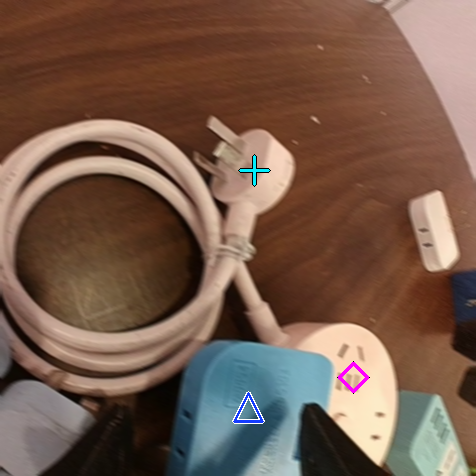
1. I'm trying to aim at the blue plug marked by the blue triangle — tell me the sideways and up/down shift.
Right by 1.0 centimeters, up by 0.4 centimeters
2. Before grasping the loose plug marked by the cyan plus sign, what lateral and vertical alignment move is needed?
Right by 1.5 centimeters, up by 6.2 centimeters
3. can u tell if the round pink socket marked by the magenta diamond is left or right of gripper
Right
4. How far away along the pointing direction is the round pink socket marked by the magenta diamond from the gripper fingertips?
3.9 centimeters
